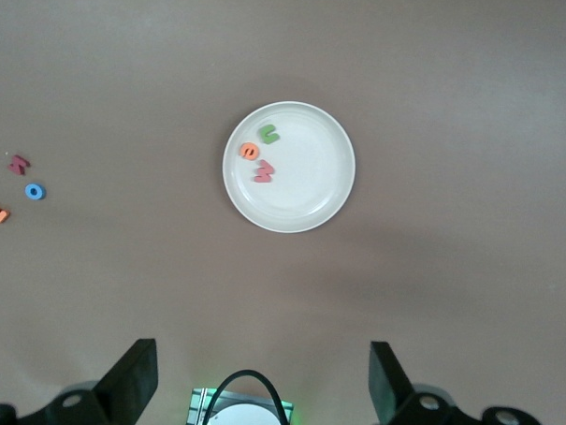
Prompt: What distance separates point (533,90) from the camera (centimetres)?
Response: 54.1

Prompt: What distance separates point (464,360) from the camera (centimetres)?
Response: 67.0

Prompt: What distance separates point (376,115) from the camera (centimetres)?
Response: 54.8

